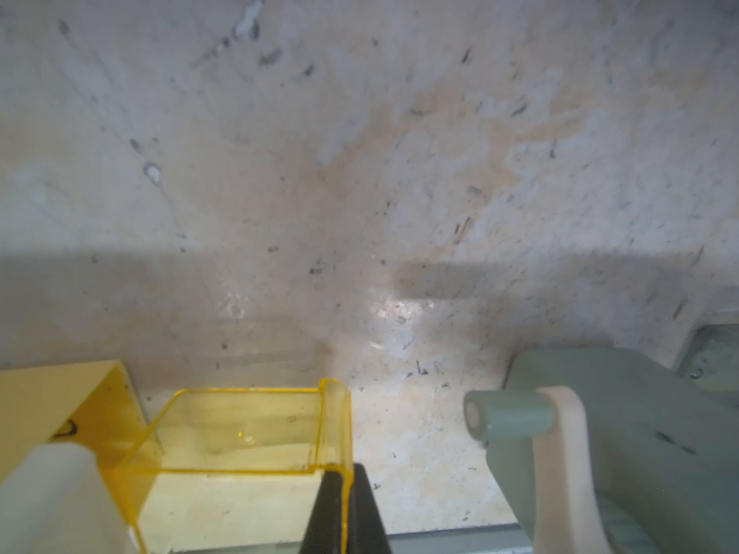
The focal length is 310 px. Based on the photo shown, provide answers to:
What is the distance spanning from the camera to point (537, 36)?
8.5cm

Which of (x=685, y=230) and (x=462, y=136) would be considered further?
(x=685, y=230)

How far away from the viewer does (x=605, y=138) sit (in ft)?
0.323

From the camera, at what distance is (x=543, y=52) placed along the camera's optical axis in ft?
0.285

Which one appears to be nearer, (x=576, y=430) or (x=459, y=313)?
(x=576, y=430)

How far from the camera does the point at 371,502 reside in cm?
7.5

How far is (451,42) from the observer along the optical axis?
3.24 inches

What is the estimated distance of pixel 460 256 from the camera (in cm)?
10.4

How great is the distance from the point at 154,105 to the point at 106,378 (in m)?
0.077

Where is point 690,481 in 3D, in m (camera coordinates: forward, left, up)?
(0.077, -0.075, -0.045)

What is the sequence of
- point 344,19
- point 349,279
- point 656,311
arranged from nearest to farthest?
point 344,19, point 349,279, point 656,311

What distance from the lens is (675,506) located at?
7.4cm

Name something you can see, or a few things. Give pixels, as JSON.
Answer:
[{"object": "tray", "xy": [245, 432]}]

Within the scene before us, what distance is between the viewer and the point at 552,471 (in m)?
0.080

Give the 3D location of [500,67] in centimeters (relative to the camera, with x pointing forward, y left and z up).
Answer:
(8.6, -3.4, 5.1)

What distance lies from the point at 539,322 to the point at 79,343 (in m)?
0.157

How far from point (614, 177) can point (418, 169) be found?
0.063m

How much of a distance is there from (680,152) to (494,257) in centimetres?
6.2
